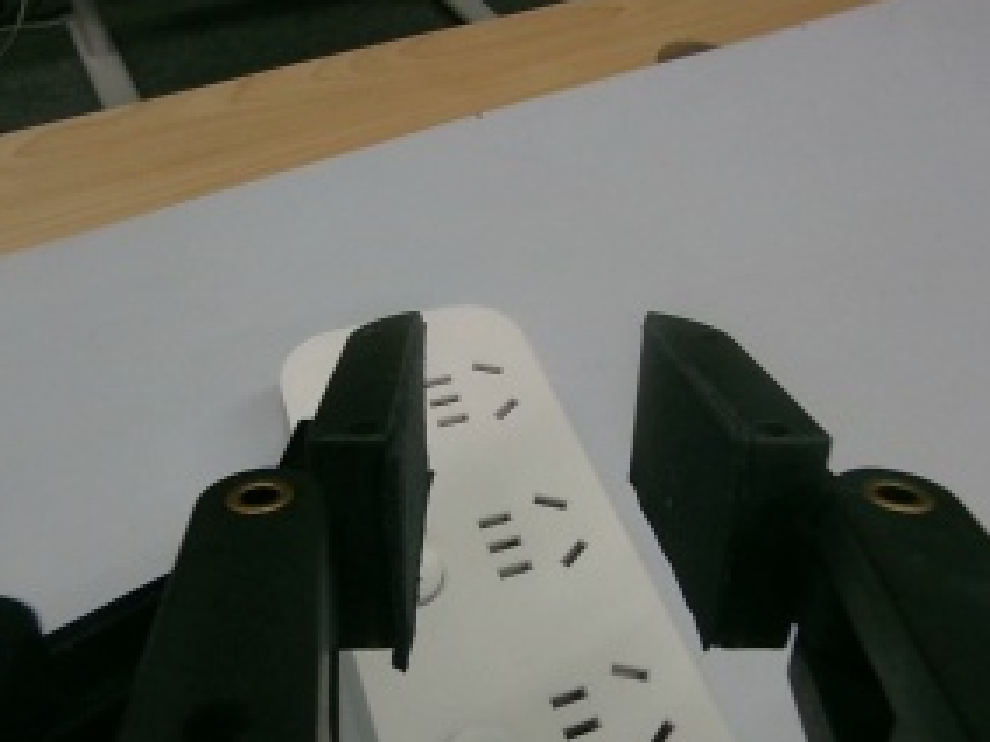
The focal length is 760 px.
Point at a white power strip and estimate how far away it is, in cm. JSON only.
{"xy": [547, 726], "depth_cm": 14.9}
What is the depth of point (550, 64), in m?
0.38
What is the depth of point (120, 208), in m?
0.30
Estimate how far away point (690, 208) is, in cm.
30.1
